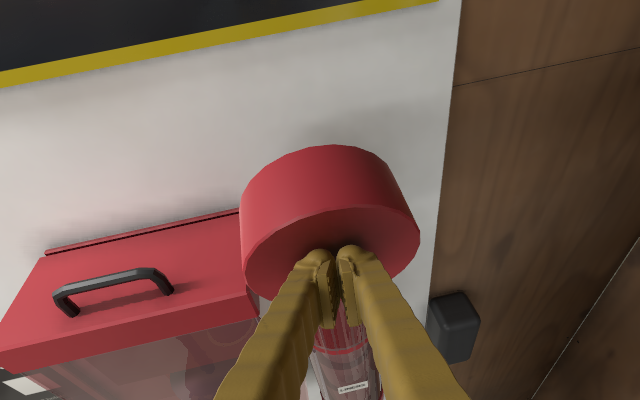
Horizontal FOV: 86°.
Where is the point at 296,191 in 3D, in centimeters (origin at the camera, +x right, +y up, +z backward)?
(-1.5, 0.5, -21.5)

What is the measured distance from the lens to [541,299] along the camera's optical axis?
799mm

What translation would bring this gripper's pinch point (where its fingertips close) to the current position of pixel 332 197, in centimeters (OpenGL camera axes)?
(-0.5, 5.4, 2.1)

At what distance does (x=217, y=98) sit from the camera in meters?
0.37

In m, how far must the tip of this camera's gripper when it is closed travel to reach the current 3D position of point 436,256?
0.45

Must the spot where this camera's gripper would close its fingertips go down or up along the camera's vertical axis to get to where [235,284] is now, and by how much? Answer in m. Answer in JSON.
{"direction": "down", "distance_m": 0.036}

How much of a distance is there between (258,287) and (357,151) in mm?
123

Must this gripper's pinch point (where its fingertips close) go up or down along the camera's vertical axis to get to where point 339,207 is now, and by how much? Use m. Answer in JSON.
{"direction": "up", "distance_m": 0.048}

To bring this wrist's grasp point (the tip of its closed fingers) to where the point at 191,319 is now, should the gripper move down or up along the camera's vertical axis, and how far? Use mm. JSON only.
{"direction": "down", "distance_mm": 74}

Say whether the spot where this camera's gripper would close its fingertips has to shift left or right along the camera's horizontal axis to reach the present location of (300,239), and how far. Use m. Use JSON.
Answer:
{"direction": "left", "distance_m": 0.025}

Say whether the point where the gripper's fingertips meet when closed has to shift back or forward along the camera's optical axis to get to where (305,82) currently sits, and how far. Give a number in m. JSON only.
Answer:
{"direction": "forward", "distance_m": 0.144}

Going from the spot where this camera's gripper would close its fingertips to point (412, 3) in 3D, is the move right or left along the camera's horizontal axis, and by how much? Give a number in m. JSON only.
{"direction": "right", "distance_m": 0.078}

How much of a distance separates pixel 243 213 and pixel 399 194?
0.368 feet

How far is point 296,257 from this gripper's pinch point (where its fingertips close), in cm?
3.2

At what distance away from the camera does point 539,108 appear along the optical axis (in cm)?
46.3

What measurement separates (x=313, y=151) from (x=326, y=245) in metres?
0.07

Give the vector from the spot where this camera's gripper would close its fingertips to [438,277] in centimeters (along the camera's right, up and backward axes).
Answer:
(22.0, -9.9, -44.3)

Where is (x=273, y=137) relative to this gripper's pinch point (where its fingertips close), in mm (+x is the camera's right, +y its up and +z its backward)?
(-67, 127, -179)

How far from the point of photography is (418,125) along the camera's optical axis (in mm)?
430

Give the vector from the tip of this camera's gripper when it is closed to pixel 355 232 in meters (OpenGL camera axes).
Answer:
(0.011, 0.031, 0.003)
